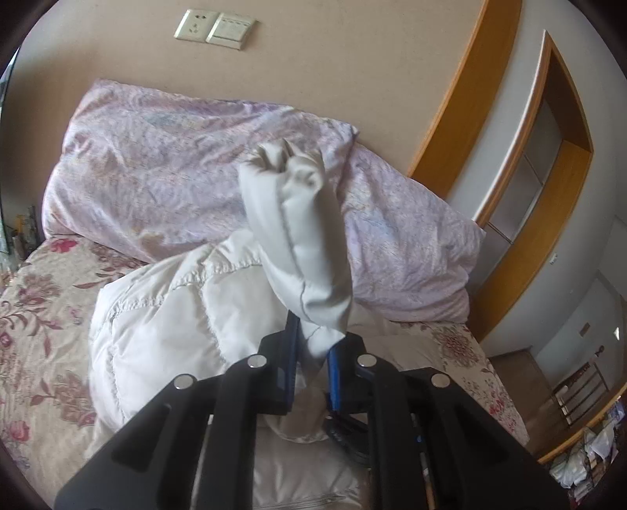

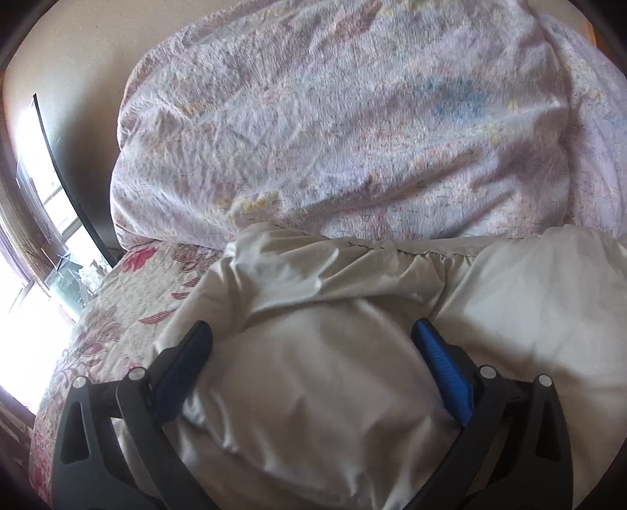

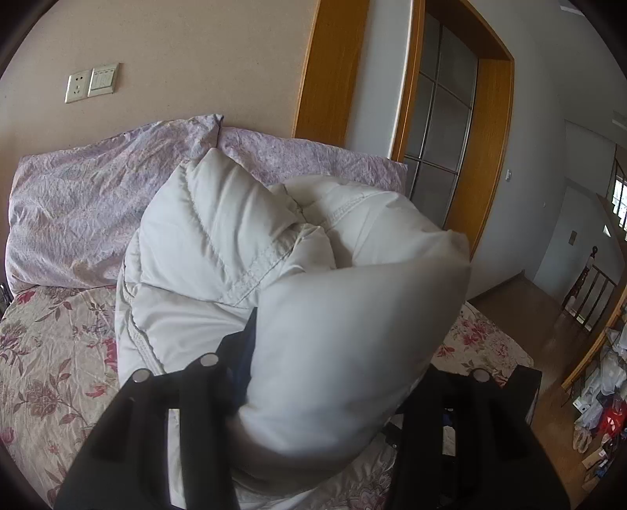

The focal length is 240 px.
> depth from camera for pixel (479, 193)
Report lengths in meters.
Around 1.276 m.
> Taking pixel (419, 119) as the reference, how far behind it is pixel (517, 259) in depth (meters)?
It's 1.172 m farther away.
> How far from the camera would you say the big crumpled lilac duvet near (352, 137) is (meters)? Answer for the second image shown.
Looks like 0.172 m.
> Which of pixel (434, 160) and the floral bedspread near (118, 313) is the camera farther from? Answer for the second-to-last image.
That's the floral bedspread near (118, 313).
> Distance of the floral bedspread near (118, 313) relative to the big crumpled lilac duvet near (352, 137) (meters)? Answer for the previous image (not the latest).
Roughly 0.312 m.
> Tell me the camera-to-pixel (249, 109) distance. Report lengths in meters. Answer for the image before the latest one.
0.195 m from the camera.
